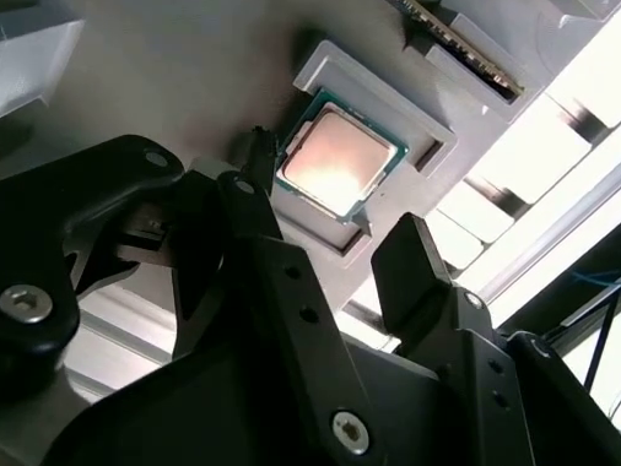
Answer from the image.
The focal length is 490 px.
How far back from the lens is the point at (6, 302)?
A: 7 centimeters
B: 20 centimeters
C: 12 centimeters
D: 36 centimeters
-> A: 7 centimeters
For the point at (454, 112) and the point at (55, 36), whose distance to the camera is larger?
A: the point at (454, 112)
B: the point at (55, 36)
-> A: the point at (454, 112)
From this vantage point, how far off is the point at (545, 364)?
A: 31 centimeters
B: 18 centimeters
C: 11 centimeters
-> C: 11 centimeters
In terms of distance from the camera, does the point at (371, 212) exceed the point at (120, 226)?
A: Yes
B: No
-> A: Yes
Based on this photo, what's the distance between the point at (454, 112) and the point at (6, 302)?
A: 22 centimeters
B: 11 centimeters
C: 15 centimeters
D: 7 centimeters
-> C: 15 centimeters
Does the point at (297, 296) lie beyond 4 centimeters of the camera?
A: Yes
B: No
-> A: Yes
